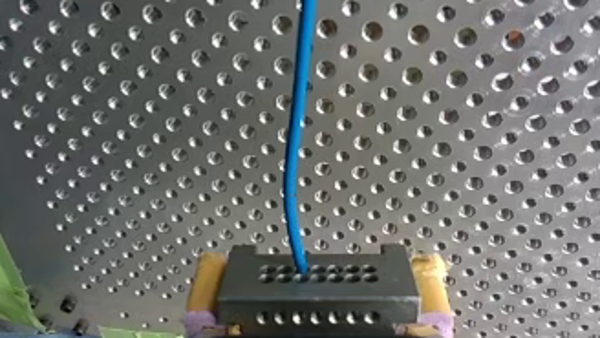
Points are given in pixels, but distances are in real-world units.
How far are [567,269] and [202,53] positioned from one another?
0.771ft

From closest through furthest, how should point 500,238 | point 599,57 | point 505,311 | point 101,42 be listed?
1. point 599,57
2. point 101,42
3. point 500,238
4. point 505,311

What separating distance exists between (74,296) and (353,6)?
0.984ft

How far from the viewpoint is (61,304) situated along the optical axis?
415mm

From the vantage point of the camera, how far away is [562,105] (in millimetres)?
255

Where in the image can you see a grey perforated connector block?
[317,287]

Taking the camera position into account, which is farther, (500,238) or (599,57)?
(500,238)

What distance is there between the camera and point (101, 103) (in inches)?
11.45

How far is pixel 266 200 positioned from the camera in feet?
1.035

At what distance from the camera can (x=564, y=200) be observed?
0.283 metres

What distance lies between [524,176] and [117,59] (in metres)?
0.210

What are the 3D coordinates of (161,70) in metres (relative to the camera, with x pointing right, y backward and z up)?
(-0.067, -0.273, 0.048)

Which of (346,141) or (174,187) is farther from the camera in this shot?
(174,187)

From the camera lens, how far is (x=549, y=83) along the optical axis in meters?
0.250

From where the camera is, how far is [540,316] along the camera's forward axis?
34.2 centimetres

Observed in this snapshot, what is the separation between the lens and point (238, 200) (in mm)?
322

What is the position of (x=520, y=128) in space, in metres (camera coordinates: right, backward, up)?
(0.105, -0.262, 0.019)

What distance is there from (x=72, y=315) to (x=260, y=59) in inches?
10.89

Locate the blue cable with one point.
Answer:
(299, 125)
